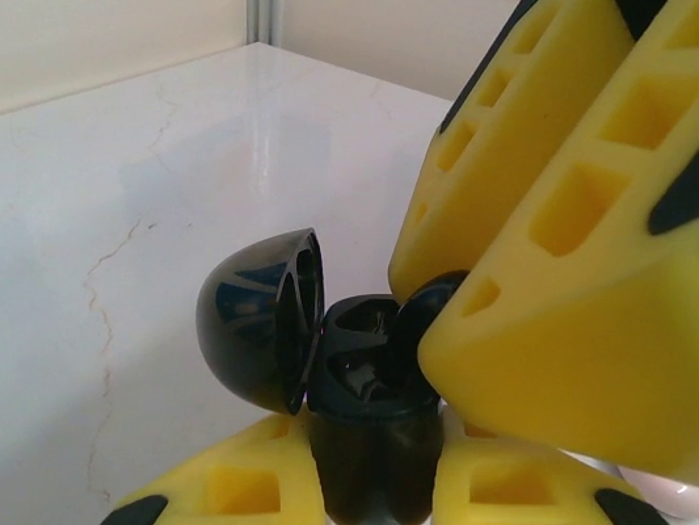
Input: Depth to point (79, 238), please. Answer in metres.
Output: It's roughly 0.344 m from the lens.
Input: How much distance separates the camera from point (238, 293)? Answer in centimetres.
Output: Point (238, 293) sits about 8.4 cm away.
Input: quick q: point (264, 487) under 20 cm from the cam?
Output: yes
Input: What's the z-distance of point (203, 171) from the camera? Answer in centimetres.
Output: Roughly 43.0 cm.
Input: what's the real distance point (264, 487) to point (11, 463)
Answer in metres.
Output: About 0.203 m.
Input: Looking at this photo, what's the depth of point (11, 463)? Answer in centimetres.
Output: I'd estimate 22.2 cm.
